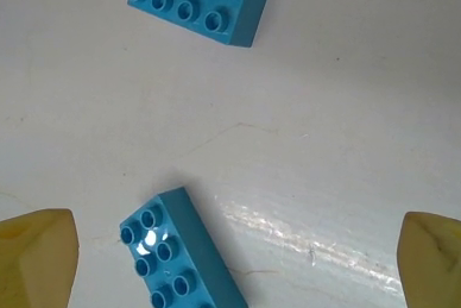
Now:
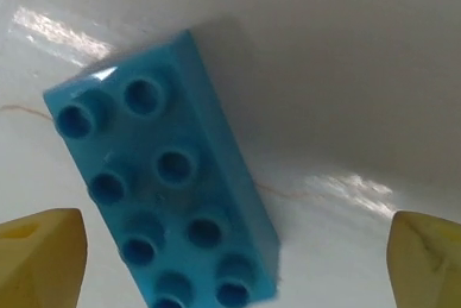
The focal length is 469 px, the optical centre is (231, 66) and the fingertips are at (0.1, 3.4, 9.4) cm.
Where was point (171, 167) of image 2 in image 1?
[163, 251]
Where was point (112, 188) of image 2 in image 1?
[144, 267]
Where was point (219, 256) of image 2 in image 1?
[194, 302]
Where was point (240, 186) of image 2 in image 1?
[203, 261]
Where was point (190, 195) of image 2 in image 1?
[172, 265]
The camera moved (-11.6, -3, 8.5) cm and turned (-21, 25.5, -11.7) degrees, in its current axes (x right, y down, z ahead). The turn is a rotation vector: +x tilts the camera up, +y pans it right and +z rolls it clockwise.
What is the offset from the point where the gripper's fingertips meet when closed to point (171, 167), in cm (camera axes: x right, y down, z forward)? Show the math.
Match in image 1: (163, 251)
Lens distortion: small
Corrected for the turn = (163, 251) rotated by (21, -25.5, 11.7) degrees = (-93, 43)
Disparity in x = -93 - 171 = -264 px
Pixels from centre = -93 - 231 = -324 px
Depth = (focal length * move right - pixels from centre * move ahead) / disparity = (469 * (-11.6) - (-324) * 8.5) / (-264) = (-5440.4 - (-2754)) / (-264) = -2686.4 / (-264) = 10.2 cm
Right of the camera = (x - centre x) * depth / focal length = (171 - 231) * 10.2 / 469 = -1.3 cm
Down from the camera = (y - centre y) * depth / focal length = (167 - 66) * 10.2 / 469 = 2.2 cm
From the fingertips = (right, down, depth) - fingertips = (-1.3, 2.2, 10.2) - (0.1, 3.4, 9.4) = (-1.4, -1.2, 0.8) cm
Is that point where the fingertips would close? maybe
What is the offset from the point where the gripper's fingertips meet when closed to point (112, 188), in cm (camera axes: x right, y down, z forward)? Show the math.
Match in image 1: (144, 267)
Lens distortion: small
Corrected for the turn = (144, 267) rotated by (21, -25.5, 11.7) degrees = (-120, 57)
Disparity in x = -120 - 112 = -232 px
Pixels from centre = -120 - 231 = -351 px
Depth = (focal length * move right - pixels from centre * move ahead) / disparity = (469 * (-11.6) - (-351) * 8.5) / (-232) = (-5440.4 - (-2983.5)) / (-232) = -2456.9 / (-232) = 10.6 cm
Right of the camera = (x - centre x) * depth / focal length = (112 - 231) * 10.6 / 469 = -2.7 cm
Down from the camera = (y - centre y) * depth / focal length = (188 - 66) * 10.6 / 469 = 2.8 cm
From the fingertips = (right, down, depth) - fingertips = (-2.7, 2.8, 10.6) - (0.1, 3.4, 9.4) = (-2.8, -0.6, 1.2) cm
Is that point where the fingertips would close? maybe
